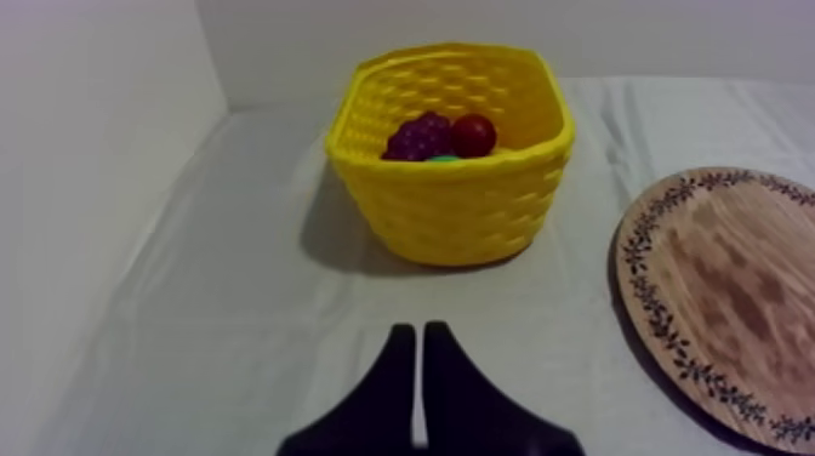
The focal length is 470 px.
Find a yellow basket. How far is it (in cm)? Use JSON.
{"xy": [455, 212], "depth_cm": 34.7}
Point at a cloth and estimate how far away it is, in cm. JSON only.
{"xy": [218, 303], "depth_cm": 40.6}
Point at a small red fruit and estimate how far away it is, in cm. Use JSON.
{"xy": [476, 132], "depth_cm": 46.1}
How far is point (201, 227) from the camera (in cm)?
50.5
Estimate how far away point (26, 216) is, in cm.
32.0
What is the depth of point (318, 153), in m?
0.57
